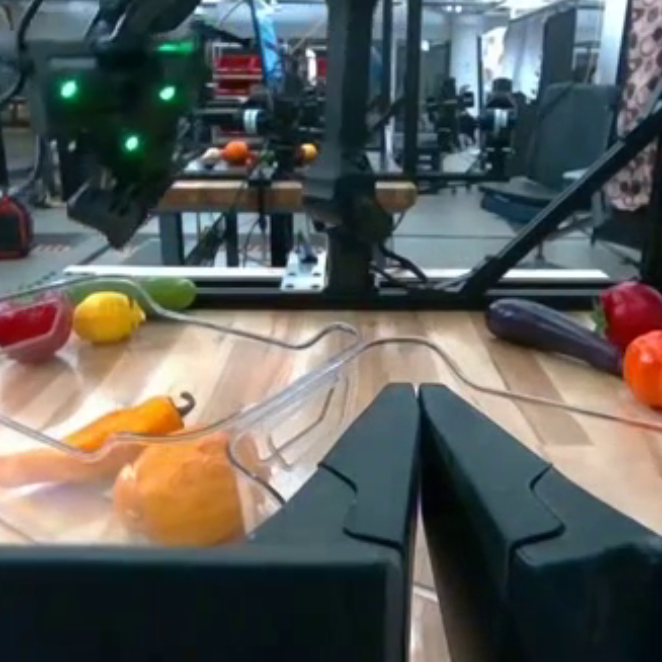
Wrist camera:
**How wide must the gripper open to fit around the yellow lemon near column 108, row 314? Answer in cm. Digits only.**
6.6

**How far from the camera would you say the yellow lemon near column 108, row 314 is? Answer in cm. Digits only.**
63.2

